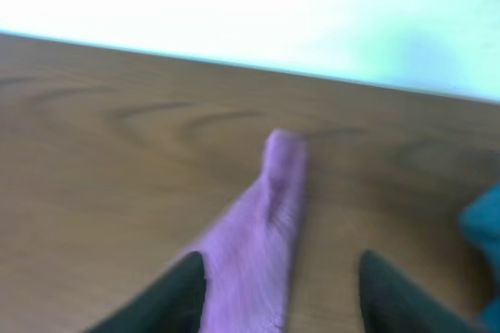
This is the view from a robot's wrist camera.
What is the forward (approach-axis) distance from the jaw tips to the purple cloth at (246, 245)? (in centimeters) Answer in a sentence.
Along the tool axis, the purple cloth at (246, 245) sits beyond the tool tip by 15.0 cm.
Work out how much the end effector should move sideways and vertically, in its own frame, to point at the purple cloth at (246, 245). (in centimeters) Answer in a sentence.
The in-plane displacement from the gripper axis to the purple cloth at (246, 245) amounts to 3.0 cm to the left and 11.2 cm down.
